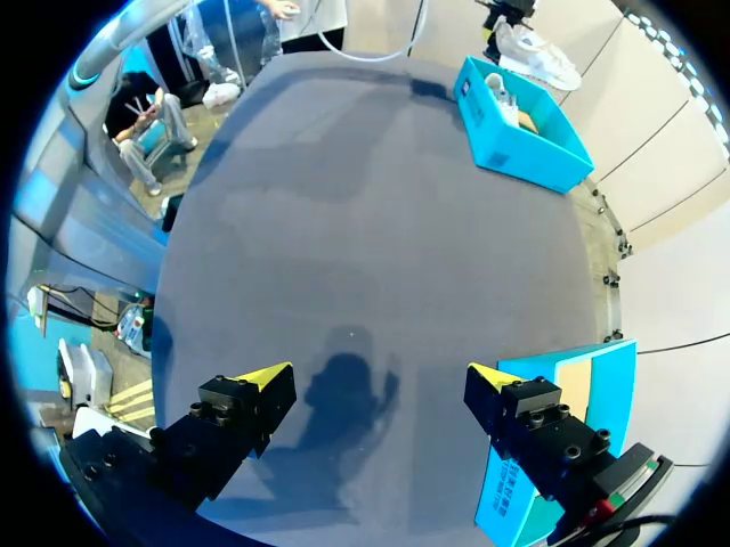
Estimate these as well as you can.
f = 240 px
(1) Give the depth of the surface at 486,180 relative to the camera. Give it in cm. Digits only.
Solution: 45.8
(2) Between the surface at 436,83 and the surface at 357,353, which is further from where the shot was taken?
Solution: surface at 436,83
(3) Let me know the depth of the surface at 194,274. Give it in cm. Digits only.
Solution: 33.7
